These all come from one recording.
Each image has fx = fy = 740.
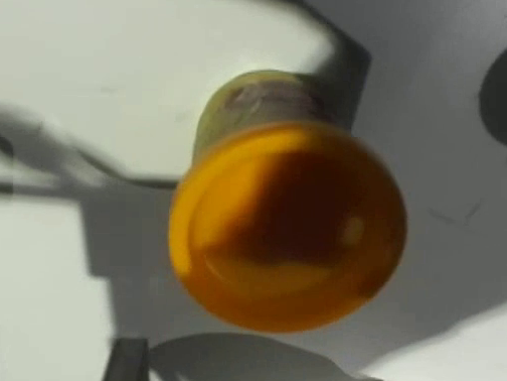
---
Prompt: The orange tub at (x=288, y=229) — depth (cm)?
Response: 15.3 cm

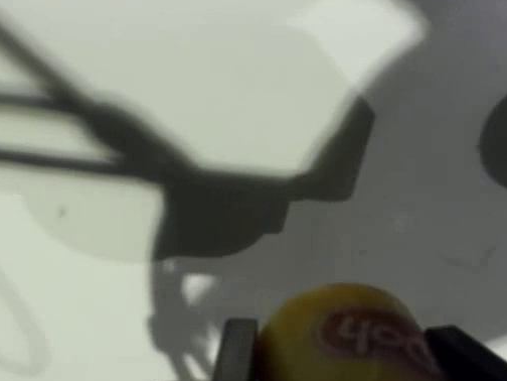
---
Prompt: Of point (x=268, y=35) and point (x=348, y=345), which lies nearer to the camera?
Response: point (x=348, y=345)

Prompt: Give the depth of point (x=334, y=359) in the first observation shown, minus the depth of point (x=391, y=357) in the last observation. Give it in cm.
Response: 11.8 cm

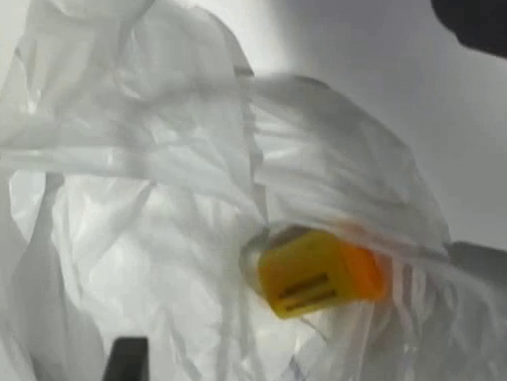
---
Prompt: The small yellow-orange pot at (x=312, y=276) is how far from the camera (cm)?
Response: 38.1 cm

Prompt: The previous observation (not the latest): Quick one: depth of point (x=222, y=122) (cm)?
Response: 20.7 cm

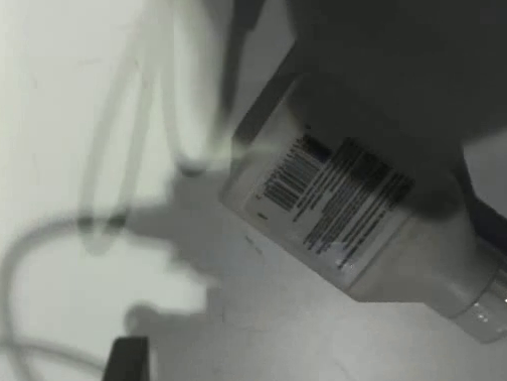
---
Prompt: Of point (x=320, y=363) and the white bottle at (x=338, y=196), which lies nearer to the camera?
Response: the white bottle at (x=338, y=196)

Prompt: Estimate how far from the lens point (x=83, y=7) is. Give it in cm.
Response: 29.7 cm

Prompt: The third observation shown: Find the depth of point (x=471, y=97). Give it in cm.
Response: 38.8 cm

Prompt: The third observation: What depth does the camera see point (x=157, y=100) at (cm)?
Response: 32.0 cm

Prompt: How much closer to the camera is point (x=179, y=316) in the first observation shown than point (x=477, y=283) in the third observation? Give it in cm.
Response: 15.7 cm

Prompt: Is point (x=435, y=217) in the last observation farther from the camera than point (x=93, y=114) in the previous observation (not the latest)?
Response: no

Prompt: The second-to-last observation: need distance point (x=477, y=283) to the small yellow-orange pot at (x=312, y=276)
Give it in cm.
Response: 9.0 cm

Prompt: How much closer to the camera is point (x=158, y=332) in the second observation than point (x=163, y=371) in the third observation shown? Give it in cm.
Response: 16.1 cm

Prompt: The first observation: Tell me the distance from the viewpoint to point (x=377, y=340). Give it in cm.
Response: 25.1 cm

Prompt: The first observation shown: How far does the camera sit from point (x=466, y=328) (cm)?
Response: 25.0 cm

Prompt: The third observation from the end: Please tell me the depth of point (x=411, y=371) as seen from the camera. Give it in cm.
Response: 13.3 cm

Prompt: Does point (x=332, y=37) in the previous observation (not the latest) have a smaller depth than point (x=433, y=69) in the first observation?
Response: no

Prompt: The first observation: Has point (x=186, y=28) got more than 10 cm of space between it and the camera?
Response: yes

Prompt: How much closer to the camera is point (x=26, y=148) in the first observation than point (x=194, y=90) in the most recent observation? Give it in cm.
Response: 8.9 cm

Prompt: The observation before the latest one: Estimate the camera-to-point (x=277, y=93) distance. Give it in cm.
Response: 36.9 cm

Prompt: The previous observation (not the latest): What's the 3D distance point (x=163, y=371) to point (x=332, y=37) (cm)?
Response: 20.0 cm

